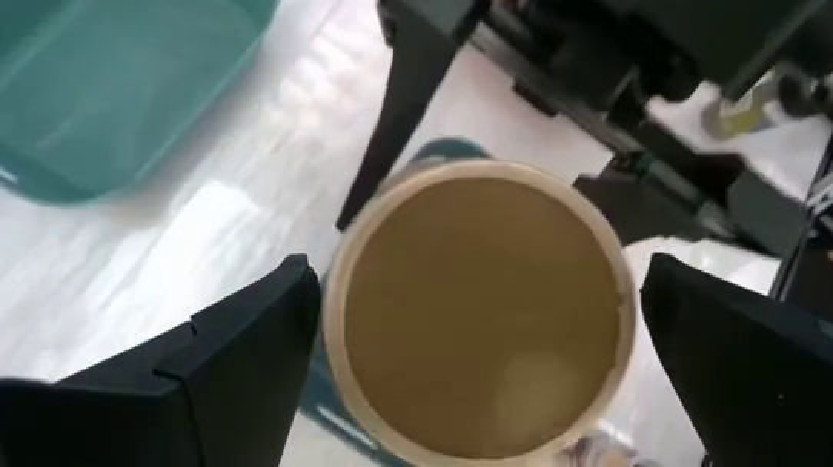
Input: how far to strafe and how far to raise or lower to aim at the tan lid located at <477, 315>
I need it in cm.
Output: left by 0.1 centimeters / down by 0.3 centimeters
